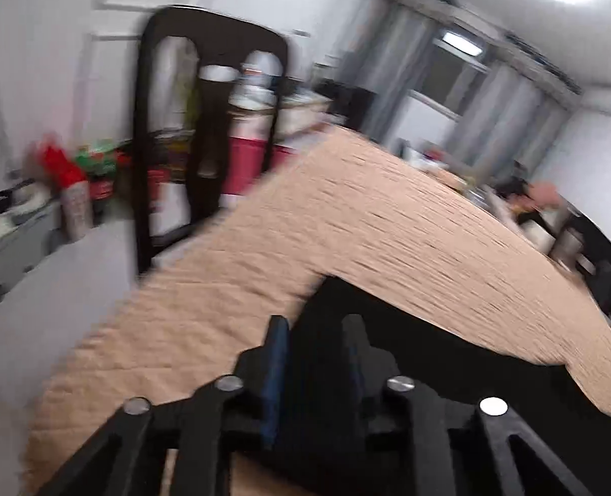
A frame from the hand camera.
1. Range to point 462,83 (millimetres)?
3376
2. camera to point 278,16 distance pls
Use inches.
66.8
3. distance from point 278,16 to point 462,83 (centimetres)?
292.4
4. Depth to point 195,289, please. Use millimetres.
190
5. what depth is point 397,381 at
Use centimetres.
7.5
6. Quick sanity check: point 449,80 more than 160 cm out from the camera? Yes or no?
Yes.
